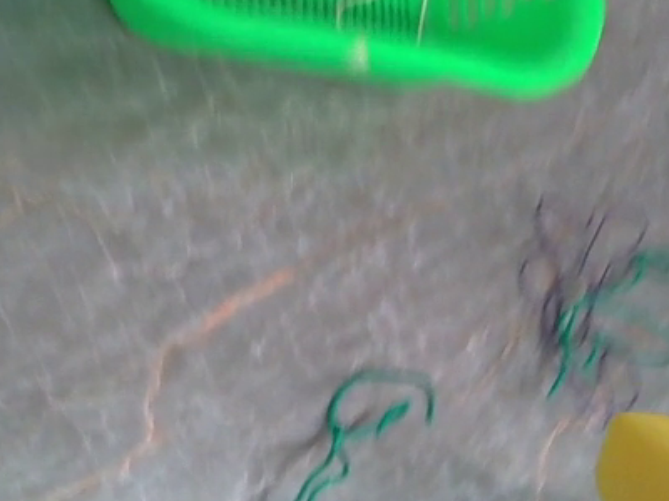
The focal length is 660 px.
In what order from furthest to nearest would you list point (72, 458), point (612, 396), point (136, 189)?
1. point (612, 396)
2. point (136, 189)
3. point (72, 458)

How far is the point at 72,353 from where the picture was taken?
0.278 meters

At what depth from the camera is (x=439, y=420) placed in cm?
37.6

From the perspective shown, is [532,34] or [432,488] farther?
[432,488]

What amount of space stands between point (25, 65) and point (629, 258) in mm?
404

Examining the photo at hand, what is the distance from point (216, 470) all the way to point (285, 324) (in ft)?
0.248

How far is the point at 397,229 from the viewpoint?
0.377 meters

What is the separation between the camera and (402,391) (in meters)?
0.366

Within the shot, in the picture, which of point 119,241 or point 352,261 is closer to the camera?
point 119,241

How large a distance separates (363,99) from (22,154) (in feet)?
0.620

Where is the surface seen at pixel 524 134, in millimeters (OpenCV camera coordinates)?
(123, -76, 440)

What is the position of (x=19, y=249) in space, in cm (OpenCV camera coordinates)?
(-13.5, 0.0, 27.1)

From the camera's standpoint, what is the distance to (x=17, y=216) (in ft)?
0.890

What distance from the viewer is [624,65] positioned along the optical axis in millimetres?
505

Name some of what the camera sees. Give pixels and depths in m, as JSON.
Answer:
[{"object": "green squiggle", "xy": [338, 435], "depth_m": 0.339}]

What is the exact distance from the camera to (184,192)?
0.313 metres

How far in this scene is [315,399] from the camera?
337mm

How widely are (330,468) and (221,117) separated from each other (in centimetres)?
18.4
